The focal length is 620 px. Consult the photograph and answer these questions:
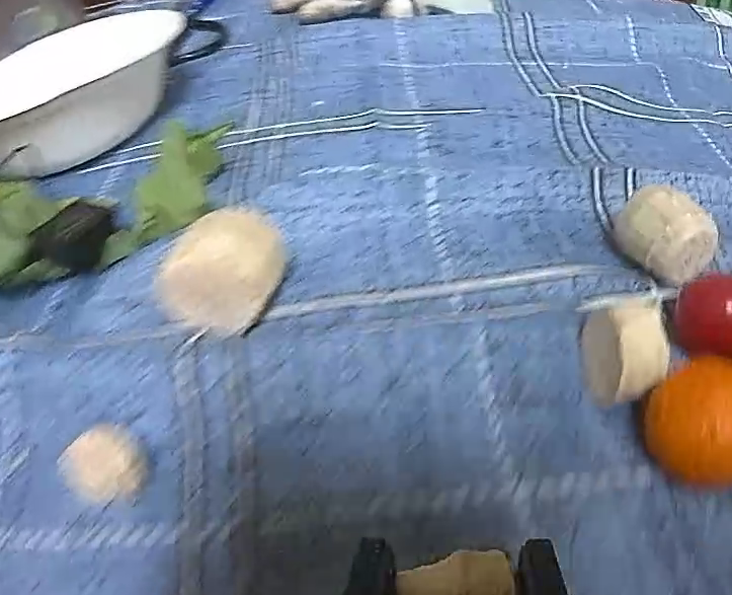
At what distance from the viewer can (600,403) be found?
0.17 meters

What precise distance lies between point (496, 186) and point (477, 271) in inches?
2.15

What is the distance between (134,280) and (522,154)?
0.17 metres

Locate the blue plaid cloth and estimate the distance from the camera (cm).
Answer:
[422,157], 27.1 cm

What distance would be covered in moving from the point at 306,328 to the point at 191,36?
1.140ft

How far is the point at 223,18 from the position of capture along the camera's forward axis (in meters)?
0.47

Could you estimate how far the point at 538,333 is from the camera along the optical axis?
0.19 metres

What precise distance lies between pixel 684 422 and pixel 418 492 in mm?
70

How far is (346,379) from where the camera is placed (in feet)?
0.60

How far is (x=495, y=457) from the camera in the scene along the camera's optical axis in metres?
0.16

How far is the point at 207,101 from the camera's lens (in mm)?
345

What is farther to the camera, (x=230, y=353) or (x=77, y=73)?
(x=77, y=73)

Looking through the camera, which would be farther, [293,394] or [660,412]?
[293,394]

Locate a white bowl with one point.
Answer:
(67,89)

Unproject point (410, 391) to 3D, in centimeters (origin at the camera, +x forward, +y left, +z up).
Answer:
(17.7, -1.3, -2.7)

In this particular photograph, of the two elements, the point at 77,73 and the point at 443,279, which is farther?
the point at 77,73

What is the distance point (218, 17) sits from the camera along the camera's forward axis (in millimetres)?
474

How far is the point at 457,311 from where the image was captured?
0.20 meters

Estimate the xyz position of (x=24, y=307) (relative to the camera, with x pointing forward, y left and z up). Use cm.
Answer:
(22.2, 13.6, 0.1)
